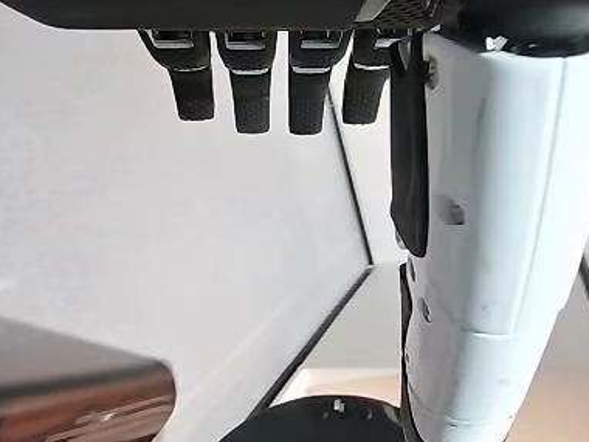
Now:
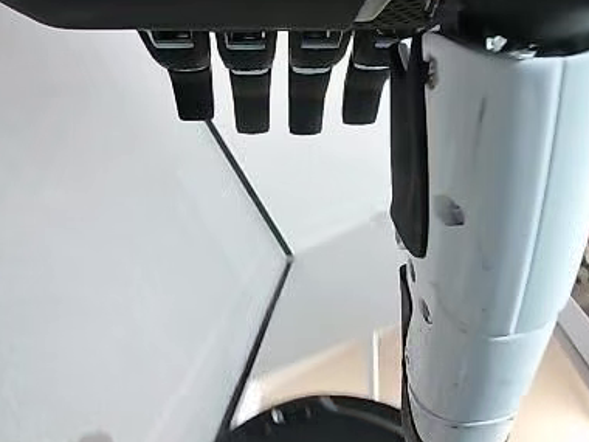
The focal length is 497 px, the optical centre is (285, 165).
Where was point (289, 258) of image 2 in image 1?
[368, 267]
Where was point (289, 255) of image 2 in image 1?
[369, 264]
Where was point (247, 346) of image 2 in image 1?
[304, 337]
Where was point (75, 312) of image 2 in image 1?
[171, 250]
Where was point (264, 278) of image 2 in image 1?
[337, 279]
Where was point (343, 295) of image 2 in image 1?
hidden
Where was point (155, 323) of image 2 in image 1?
[233, 284]
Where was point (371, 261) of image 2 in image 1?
hidden
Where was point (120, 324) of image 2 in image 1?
[203, 274]
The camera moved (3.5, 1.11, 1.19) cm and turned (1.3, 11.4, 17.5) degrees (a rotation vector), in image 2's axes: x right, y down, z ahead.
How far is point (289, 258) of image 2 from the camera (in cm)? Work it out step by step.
Match in image 1: (368, 267)
Lens distortion: small
With the camera's turn undone = (368, 267) rotated by (-1.3, -11.4, -17.5) degrees = (298, 262)
Parallax in x = 298 - 289 = 9 px, too small to triangulate
Depth by eye ≈ 190.0 cm
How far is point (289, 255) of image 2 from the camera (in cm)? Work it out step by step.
Match in image 1: (369, 264)
Lens distortion: small
With the camera's turn undone = (369, 264) rotated by (-1.3, -11.4, -17.5) degrees = (298, 259)
Parallax in x = 298 - 289 = 9 px, too small to triangulate
Depth by eye ≈ 190.6 cm
